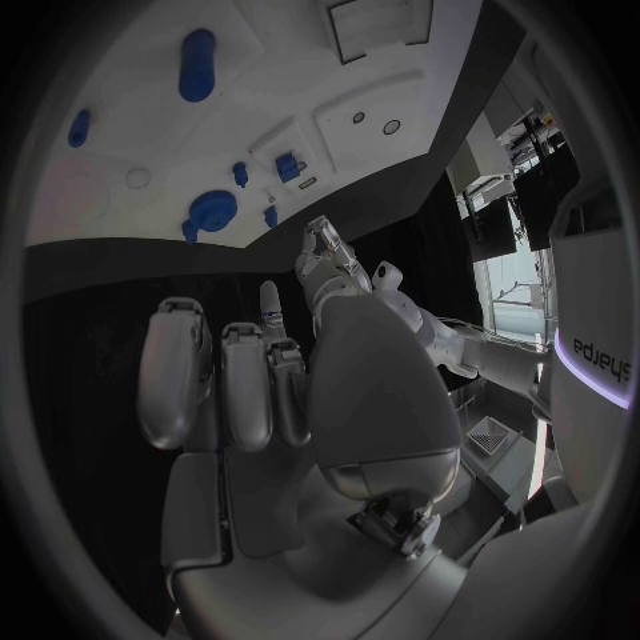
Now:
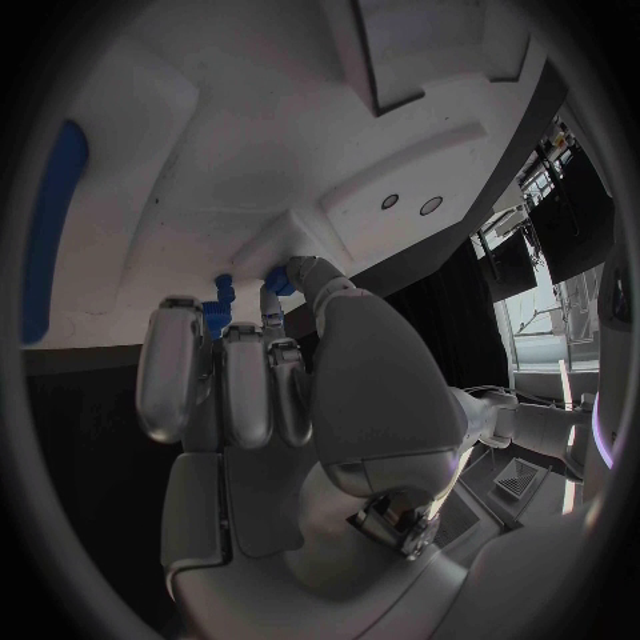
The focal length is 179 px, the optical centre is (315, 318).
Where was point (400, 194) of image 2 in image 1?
[365, 113]
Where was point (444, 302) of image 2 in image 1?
[425, 251]
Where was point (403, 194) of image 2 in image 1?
[367, 113]
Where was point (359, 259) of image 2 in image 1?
[340, 169]
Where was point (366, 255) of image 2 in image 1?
[344, 165]
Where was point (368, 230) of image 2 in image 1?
[345, 139]
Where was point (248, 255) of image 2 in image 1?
[263, 144]
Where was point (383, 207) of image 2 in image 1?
[354, 121]
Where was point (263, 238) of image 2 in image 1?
[274, 133]
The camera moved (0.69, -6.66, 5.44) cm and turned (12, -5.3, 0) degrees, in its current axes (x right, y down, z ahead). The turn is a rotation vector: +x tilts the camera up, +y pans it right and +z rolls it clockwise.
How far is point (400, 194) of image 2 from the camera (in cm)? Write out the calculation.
Match in image 1: (365, 113)
Lens distortion: too large to triangulate
Depth by eye ≈ 9.6 cm
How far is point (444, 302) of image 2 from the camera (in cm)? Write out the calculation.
Match in image 1: (425, 251)
Lens distortion: too large to triangulate
Depth by eye ≈ 109.8 cm
